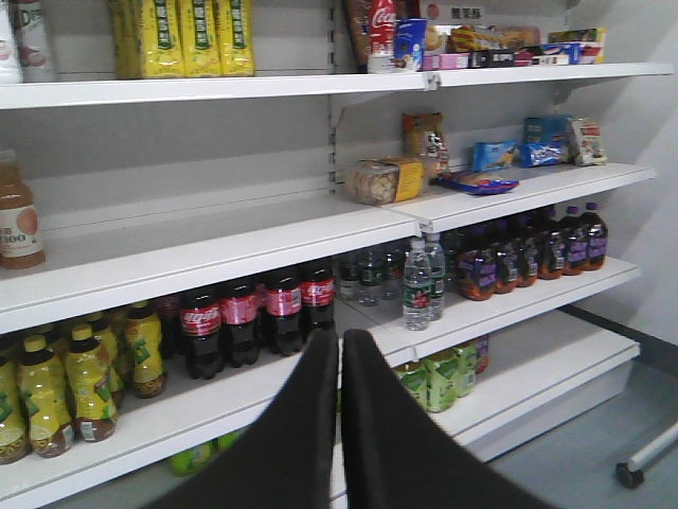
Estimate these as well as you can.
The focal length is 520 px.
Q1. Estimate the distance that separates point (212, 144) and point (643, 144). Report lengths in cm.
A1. 139.8 centimetres.

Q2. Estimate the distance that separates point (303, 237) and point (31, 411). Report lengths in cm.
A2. 53.1 centimetres.

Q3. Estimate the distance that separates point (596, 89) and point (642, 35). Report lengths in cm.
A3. 21.1 centimetres.

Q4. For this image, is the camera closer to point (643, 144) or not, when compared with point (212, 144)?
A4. No.

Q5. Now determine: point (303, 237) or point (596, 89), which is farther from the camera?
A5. Point (596, 89).

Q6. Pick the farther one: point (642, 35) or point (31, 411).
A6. Point (642, 35).

